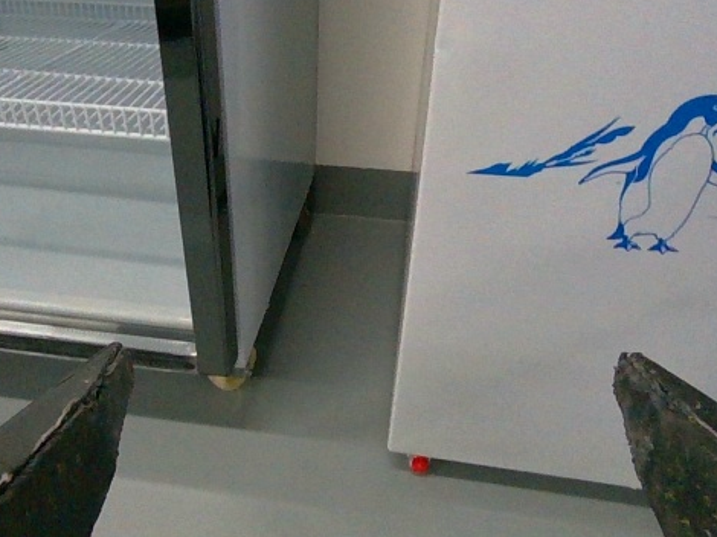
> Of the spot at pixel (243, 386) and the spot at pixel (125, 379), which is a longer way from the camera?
Comparing the spot at pixel (243, 386) with the spot at pixel (125, 379), the object at greater depth is the spot at pixel (243, 386).
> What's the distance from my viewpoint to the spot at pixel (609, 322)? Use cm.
Measured from the camera, the spot at pixel (609, 322) is 49.6 cm away.
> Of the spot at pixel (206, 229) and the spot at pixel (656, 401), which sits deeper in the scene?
Ranking the spot at pixel (206, 229) and the spot at pixel (656, 401) by depth, the farther comes out as the spot at pixel (206, 229).
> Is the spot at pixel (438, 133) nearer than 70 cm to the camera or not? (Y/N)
Y
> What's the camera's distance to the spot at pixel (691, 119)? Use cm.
The distance from the camera to the spot at pixel (691, 119) comes out to 40.8 cm.
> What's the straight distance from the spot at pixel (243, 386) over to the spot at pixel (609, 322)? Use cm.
Measured point to point, the spot at pixel (243, 386) and the spot at pixel (609, 322) are 43.9 cm apart.
